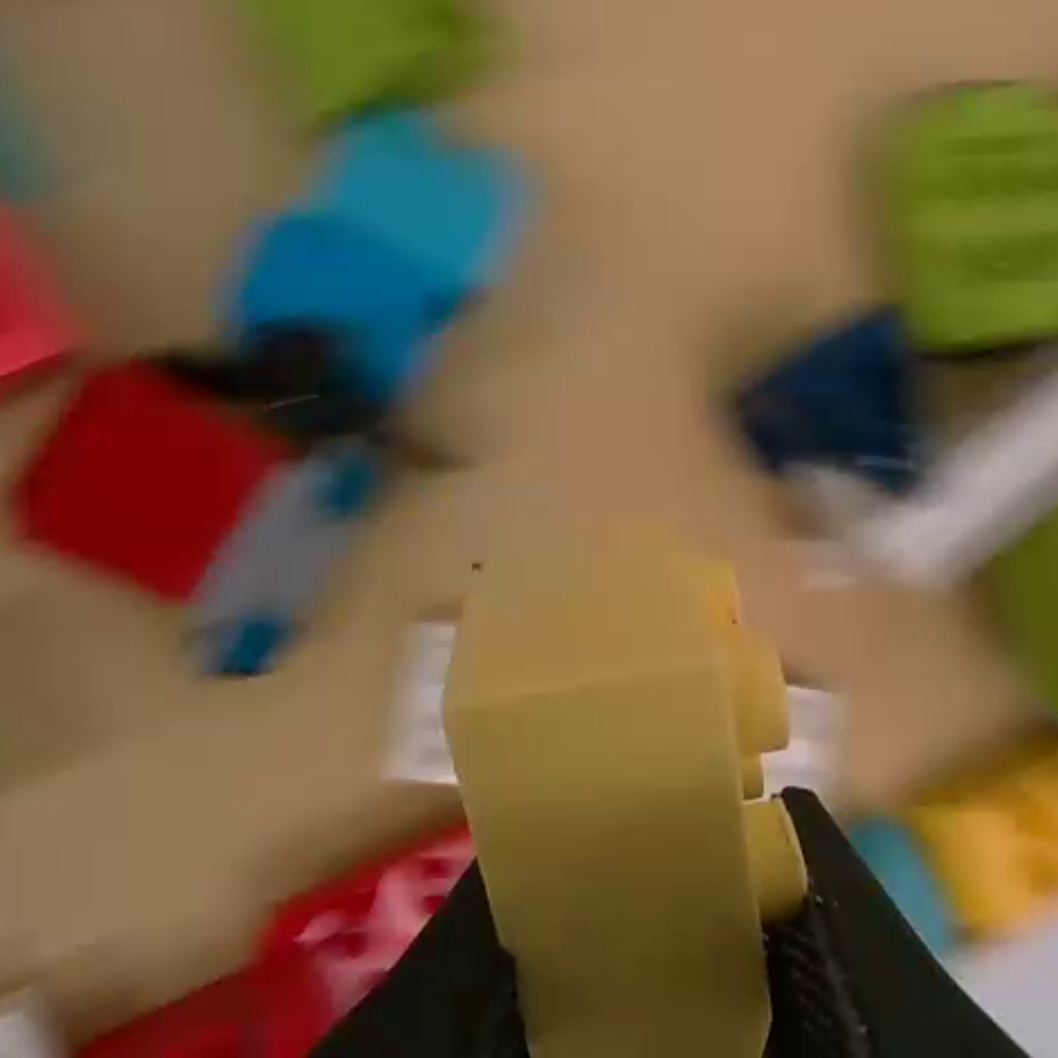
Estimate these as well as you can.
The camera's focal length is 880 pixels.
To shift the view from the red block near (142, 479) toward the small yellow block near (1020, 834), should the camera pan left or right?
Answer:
Right
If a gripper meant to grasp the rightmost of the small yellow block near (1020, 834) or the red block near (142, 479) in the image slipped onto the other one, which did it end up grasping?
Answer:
The red block
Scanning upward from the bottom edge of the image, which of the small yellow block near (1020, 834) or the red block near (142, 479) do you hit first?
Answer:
The small yellow block
